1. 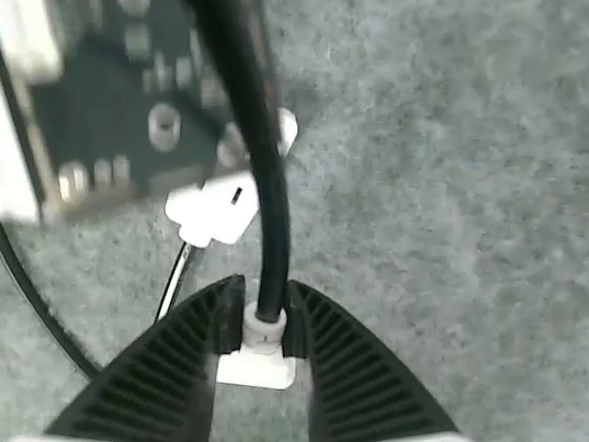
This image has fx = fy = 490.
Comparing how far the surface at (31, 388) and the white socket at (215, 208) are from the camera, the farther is the surface at (31, 388).
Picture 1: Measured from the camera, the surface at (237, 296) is 120 millimetres away.
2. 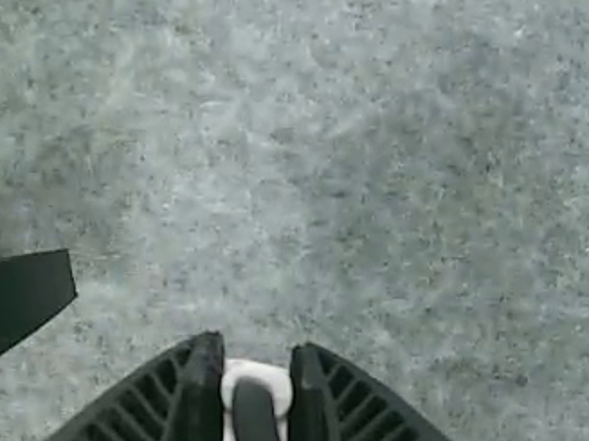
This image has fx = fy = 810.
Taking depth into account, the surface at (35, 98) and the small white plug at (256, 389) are 123 millimetres apart.
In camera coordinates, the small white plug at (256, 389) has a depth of 124 millimetres.
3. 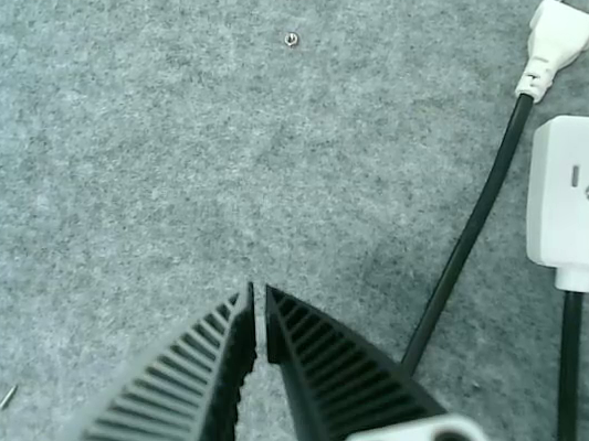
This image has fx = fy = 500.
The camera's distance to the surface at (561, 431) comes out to 161 millimetres.
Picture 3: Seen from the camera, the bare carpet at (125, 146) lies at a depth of 201 millimetres.
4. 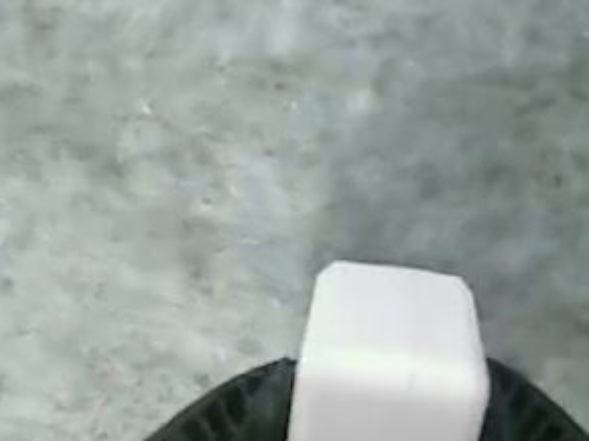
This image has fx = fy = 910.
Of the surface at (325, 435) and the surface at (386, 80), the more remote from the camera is the surface at (386, 80).
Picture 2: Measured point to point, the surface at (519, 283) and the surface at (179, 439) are 121 millimetres apart.
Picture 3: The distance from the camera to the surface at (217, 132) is 198 millimetres.
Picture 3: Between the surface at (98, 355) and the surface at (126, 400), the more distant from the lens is the surface at (98, 355).
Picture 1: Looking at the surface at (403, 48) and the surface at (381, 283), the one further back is the surface at (381, 283).
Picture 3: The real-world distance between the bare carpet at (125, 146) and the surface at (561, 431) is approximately 187 millimetres.
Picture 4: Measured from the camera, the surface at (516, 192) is 131 millimetres away.
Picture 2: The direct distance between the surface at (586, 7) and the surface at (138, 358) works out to 149 millimetres.
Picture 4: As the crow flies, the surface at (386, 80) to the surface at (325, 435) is 53 millimetres.
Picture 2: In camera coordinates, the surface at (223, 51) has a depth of 215 millimetres.
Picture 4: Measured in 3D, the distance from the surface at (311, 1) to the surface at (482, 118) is 30 millimetres.
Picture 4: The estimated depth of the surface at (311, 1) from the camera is 136 millimetres.
